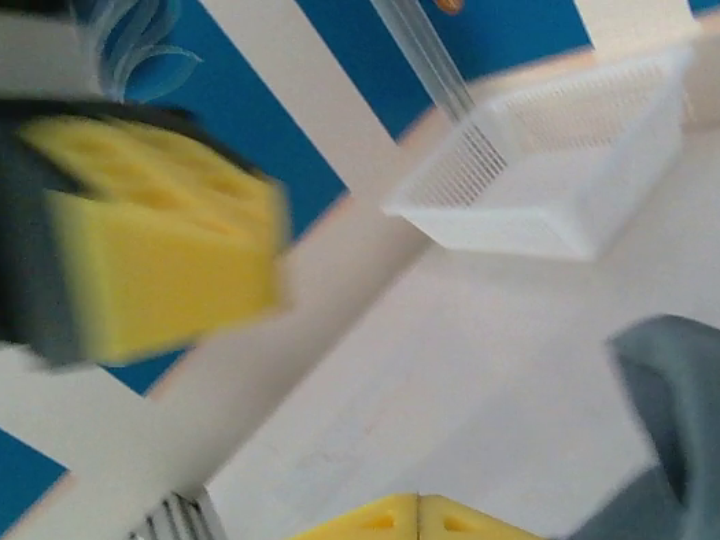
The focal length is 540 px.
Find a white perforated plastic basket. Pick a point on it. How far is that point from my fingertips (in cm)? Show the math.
Where the fingertips would meet: pixel (420, 521), depth ≈ 9.4 cm
White perforated plastic basket: pixel (545, 172), depth ≈ 75.1 cm
Forward = object depth − fingertip depth = 75.1 − 9.4 = 65.7 cm
Right of the fingertips ≈ 18.3 cm
Down from the fingertips ≈ -25.3 cm
Distance = √(forward² + right² + down²) = √(65.7² + 18.3² + (-25.3)²) = 72.7 cm
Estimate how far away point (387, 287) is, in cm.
86.6
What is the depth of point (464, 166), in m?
0.796
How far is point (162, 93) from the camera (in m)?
0.654
